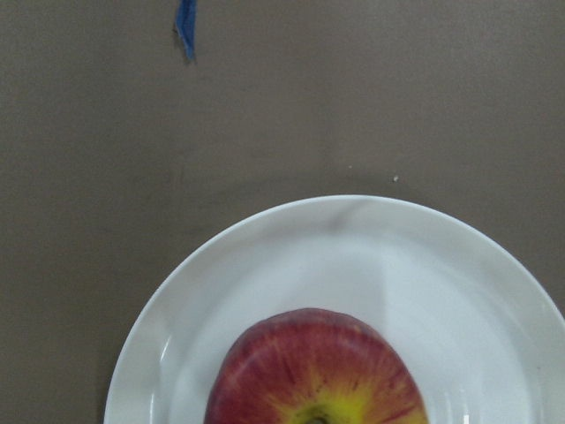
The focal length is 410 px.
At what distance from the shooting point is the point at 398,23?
179mm

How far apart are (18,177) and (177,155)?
6.9 centimetres

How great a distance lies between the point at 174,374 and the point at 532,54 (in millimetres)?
204

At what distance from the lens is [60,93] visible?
0.582 ft

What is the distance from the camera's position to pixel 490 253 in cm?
15.9

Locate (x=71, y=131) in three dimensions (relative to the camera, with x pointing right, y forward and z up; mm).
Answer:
(-91, 177, 36)

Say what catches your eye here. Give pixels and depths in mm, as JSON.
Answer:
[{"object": "apple", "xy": [311, 371], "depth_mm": 121}, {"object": "plate", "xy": [353, 256], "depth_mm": 167}]

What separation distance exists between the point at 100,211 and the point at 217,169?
0.175 ft

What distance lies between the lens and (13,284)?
0.571 ft

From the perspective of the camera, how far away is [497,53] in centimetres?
17.9

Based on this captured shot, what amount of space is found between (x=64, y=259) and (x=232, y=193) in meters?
0.077

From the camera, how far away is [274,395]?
0.120 meters

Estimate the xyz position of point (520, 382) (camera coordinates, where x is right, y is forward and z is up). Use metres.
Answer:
(0.096, 0.165, -0.068)

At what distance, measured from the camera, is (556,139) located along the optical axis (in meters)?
0.178

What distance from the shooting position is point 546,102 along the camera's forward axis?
0.586 feet
